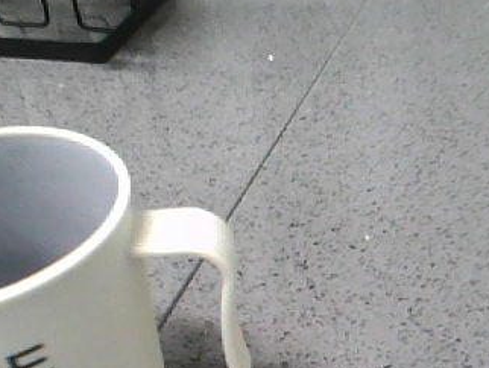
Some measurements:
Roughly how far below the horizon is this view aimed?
34°.

